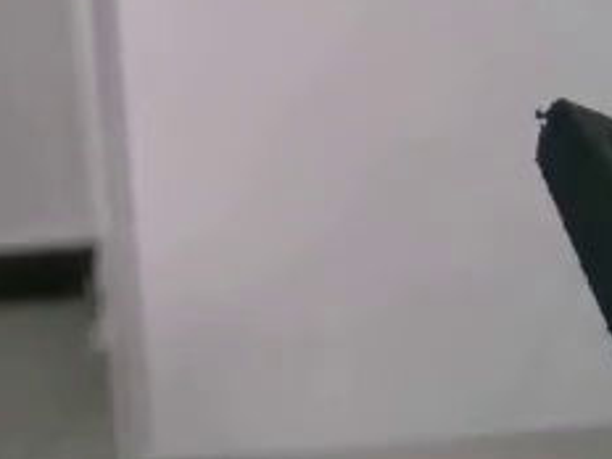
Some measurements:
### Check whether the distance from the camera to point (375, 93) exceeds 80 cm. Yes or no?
no

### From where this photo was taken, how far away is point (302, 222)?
roughly 47.2 cm

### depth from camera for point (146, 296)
roughly 49.3 cm

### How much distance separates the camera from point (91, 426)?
roughly 75.7 cm

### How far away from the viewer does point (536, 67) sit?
roughly 42.6 cm

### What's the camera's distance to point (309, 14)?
roughly 37.6 cm

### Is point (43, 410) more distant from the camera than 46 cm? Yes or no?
yes

